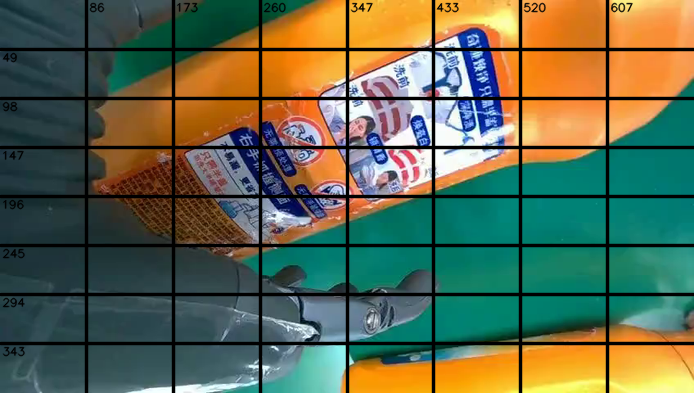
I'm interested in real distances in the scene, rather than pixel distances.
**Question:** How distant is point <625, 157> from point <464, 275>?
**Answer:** 0.110 m

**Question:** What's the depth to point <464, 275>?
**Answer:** 0.230 m

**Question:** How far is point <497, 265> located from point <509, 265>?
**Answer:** 0.007 m

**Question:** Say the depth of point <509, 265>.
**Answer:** 0.221 m

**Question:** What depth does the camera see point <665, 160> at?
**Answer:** 0.171 m

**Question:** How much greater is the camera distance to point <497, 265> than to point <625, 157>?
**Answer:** 0.051 m

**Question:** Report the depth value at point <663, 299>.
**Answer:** 0.234 m

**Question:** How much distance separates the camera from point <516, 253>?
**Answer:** 0.215 m

